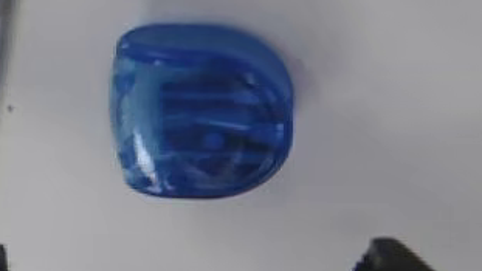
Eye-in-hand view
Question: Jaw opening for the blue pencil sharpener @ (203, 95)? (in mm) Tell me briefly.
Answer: Side to side, the width of the blue pencil sharpener @ (203, 95) is about 39 millimetres.

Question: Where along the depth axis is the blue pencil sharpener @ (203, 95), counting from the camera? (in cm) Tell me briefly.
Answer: Along the camera's viewing axis, the blue pencil sharpener @ (203, 95) is 15.8 centimetres out.

